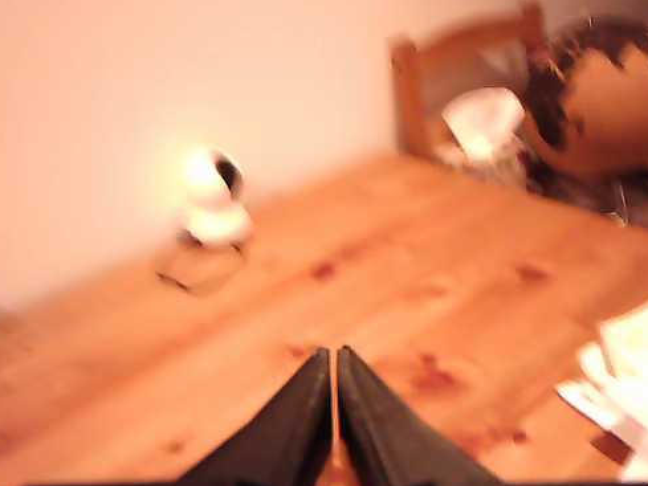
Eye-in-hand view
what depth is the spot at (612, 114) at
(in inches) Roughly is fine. 32 in
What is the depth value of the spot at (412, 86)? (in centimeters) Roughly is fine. 95 cm
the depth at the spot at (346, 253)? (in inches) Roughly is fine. 29 in
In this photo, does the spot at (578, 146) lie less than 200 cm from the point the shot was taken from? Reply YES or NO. YES
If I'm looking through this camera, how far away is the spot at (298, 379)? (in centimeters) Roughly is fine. 11 cm
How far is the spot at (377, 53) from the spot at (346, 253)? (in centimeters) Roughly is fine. 36 cm
